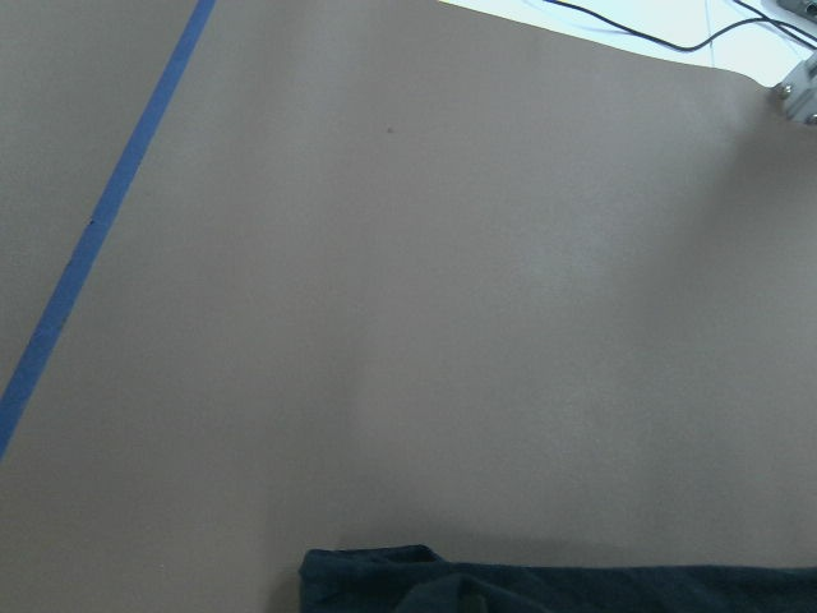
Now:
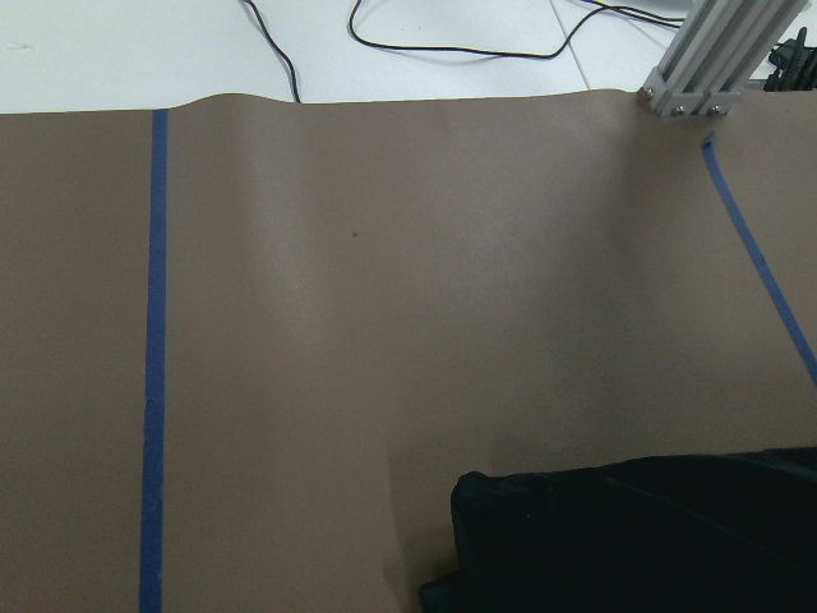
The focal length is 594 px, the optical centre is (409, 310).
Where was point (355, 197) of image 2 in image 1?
[406, 95]
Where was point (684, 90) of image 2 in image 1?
out of view
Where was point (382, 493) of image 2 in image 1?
[310, 413]
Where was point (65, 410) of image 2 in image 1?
[5, 206]
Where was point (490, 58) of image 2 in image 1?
[620, 32]
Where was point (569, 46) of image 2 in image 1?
[710, 45]
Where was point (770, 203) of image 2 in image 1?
out of view
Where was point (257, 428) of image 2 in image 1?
[199, 294]
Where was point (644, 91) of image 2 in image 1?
[780, 87]
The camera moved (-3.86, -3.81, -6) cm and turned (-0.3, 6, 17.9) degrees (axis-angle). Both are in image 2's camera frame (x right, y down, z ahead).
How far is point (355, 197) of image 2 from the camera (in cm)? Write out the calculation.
Same point in image 1: (406, 95)
Lens distortion: small
With the camera's turn undone = (406, 95) rotated by (0.3, -6, -17.9) degrees = (277, 110)
Disparity in y = 110 − 197 = -87 px
Pixels from centre = 110 − 310 = -200 px
Depth = (focal length × move down − pixels from centre × move ahead) / disparity = (594 × (-3.81) − (-200) × (-6)) / (-87) = (-2263.14 − 1200) / (-87) = -3463.14 / (-87) = 39.8 cm
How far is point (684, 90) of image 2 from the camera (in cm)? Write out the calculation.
Same point in image 1: out of view, so can't triangulate
Depth by eye ≈ 44.8 cm
